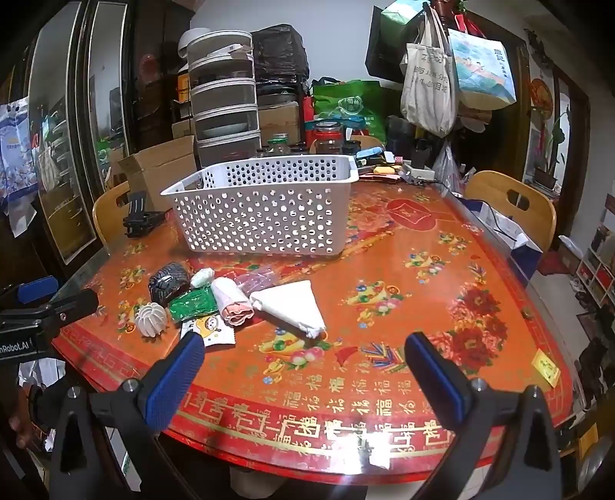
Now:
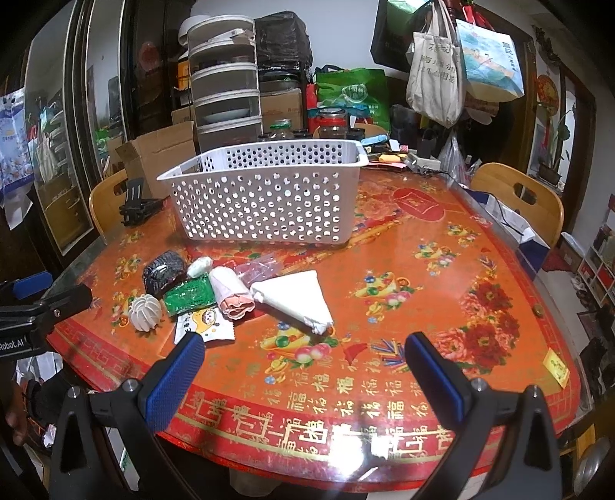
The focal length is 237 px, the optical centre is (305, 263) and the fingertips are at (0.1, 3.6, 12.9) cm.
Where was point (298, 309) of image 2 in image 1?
[294, 316]
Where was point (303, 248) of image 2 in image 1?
[299, 259]
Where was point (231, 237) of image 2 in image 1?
[231, 249]
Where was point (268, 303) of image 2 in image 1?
[266, 310]
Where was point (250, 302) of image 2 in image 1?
[250, 310]
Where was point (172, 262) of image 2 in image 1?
[176, 273]
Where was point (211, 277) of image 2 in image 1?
[213, 286]
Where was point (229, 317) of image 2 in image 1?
[230, 323]
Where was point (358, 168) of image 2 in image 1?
[349, 184]
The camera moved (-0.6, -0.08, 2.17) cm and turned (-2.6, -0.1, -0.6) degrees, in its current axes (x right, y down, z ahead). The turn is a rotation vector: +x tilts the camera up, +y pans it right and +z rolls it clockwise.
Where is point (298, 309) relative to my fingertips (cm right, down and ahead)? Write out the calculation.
In image 1: (294, 316)
Lens distortion: small
Without the rotation = (294, 316) rotated by (2.6, 0.1, 0.6) degrees = (294, 305)
Parallax in x = 294 - 298 = -4 px, too small to triangulate
Depth: about 22.9 cm
Right of the camera = (x - centre x) * depth / focal length = (298 - 305) * 22.9 / 237 = -0.7 cm
Down from the camera = (y - centre y) * depth / focal length = (309 - 263) * 22.9 / 237 = 4.4 cm
From the fingertips = (right, down, depth) - fingertips = (-0.7, 4.4, 22.9) - (0.1, 3.6, 12.9) = (-0.8, 0.8, 10.0) cm
Would the fingertips close on that exact spot? no
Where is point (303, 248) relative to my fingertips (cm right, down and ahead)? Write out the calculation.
In image 1: (299, 259)
Lens distortion: small
Without the rotation = (299, 259) rotated by (2.6, 0.1, 0.6) degrees = (300, 248)
Parallax in x = 300 - 303 = -3 px, too small to triangulate
Depth: about 35.0 cm
Right of the camera = (x - centre x) * depth / focal length = (303 - 305) * 35.0 / 237 = -0.3 cm
Down from the camera = (y - centre y) * depth / focal length = (248 - 263) * 35.0 / 237 = -2.2 cm
From the fingertips = (right, down, depth) - fingertips = (-0.3, -2.2, 35.0) - (0.1, 3.6, 12.9) = (-0.4, -5.8, 22.1) cm
Would the fingertips close on that exact spot? no
